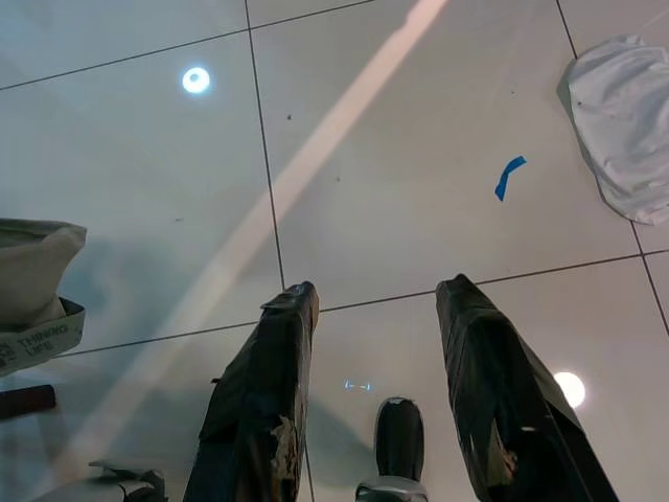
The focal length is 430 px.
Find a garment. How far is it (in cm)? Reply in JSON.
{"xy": [619, 78], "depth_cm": 68.2}
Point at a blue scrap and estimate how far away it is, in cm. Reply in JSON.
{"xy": [518, 161], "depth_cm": 71.5}
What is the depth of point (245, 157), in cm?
77.6
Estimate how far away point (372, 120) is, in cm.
76.2
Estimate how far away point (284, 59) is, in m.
0.80
